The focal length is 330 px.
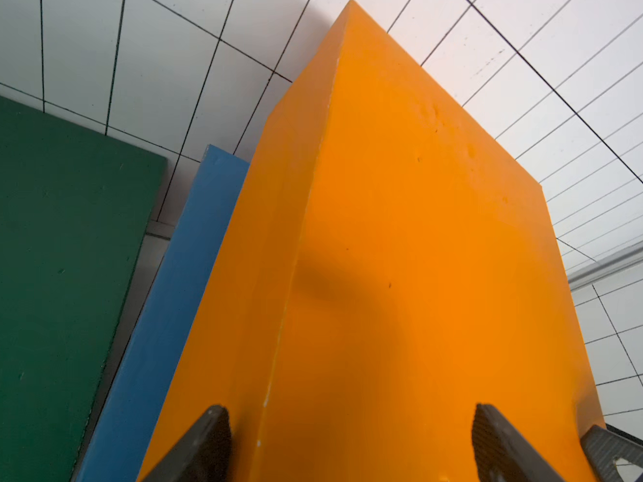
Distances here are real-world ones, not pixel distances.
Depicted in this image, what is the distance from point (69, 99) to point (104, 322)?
23.7cm

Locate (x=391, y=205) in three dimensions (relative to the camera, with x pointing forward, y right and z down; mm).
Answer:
(148, 33, -15)

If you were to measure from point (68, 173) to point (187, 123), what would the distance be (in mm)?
133

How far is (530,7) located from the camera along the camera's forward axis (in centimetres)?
30.4

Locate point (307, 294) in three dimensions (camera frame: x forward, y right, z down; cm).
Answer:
(10.5, -0.4, 1.6)

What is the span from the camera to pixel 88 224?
1.142 ft

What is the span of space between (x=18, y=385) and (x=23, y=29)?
298mm

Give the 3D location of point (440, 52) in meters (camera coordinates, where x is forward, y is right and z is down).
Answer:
(0.342, 0.130, -0.191)

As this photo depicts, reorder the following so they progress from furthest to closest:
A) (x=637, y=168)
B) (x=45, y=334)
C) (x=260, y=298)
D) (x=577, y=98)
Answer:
(x=637, y=168), (x=577, y=98), (x=45, y=334), (x=260, y=298)

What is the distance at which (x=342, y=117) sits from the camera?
15.2cm

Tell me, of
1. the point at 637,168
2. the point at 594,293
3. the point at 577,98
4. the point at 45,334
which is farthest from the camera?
the point at 594,293

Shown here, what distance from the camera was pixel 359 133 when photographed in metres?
0.15

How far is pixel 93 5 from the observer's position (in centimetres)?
30.3

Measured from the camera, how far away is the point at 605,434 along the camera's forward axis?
180 mm

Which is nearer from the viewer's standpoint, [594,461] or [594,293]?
[594,461]

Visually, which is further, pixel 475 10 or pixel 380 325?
pixel 475 10

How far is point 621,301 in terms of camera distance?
0.67 m

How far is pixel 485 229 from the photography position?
198 mm

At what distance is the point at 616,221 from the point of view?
585 mm

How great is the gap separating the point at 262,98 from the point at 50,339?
297mm

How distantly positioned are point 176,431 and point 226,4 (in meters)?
0.33

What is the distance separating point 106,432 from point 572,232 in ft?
2.46
